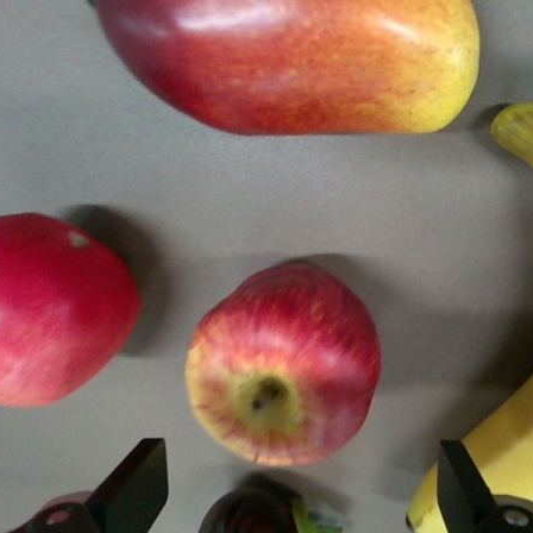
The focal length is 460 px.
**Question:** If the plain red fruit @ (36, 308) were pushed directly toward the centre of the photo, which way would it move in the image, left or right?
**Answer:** right

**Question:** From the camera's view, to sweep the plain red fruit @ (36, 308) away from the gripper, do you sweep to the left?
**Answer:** yes

